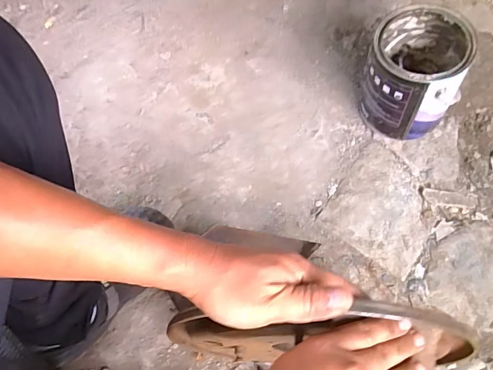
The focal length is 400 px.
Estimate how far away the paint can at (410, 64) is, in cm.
66.9
